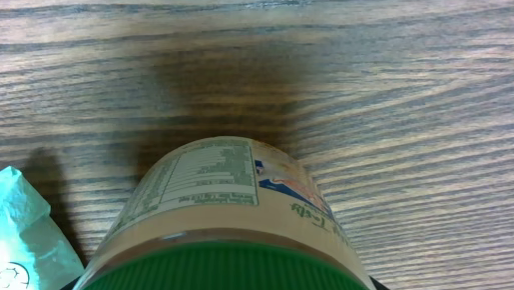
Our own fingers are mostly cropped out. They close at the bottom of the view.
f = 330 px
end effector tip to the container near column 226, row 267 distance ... 44 millimeters
